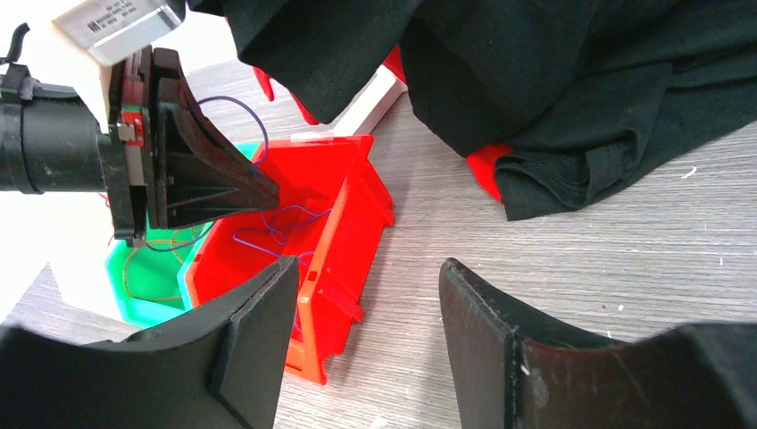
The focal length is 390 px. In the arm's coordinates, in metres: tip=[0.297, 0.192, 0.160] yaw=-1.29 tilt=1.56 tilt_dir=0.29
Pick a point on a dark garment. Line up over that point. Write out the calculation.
Dark garment: pixel (600, 82)
Spot straight below the gripper: (459, 375)
Error right in the picture ≈ 0.144 m
Error up in the picture ≈ 0.175 m
Picture right, in the arm's axes = (cos(yaw), sin(yaw)) = (cos(-1.29), sin(-1.29)) = (0.277, -0.961)
Picture up, in the arm's axes = (-sin(yaw), cos(yaw)) = (0.961, 0.277)
Move = error right × picture right + error up × picture up = 0.144 × (0.277, -0.961) + 0.175 × (0.961, 0.277) = (0.208, -0.090) m
New position = tip + move = (0.297, 0.192) + (0.208, -0.090) = (0.505, 0.102) m
Length of the move = √(0.208² + (-0.090)²) = 0.227 m
Lined up already (within 0.02 m)? 0.227 ≥ 0.02, so no
